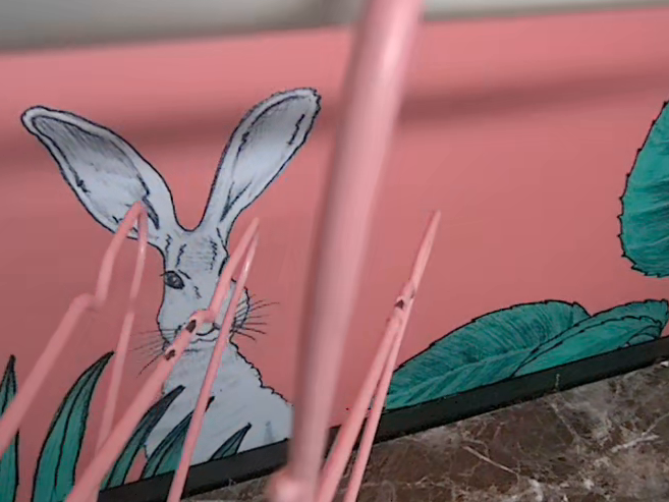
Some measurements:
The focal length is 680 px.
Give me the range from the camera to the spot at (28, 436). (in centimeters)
48.3cm
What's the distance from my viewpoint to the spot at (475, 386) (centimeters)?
63.8cm
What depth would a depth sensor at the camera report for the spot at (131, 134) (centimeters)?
38.9cm
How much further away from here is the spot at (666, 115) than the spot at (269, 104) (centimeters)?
12.1cm
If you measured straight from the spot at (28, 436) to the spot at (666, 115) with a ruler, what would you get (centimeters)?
52.5cm
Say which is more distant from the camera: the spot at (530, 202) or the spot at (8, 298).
the spot at (530, 202)
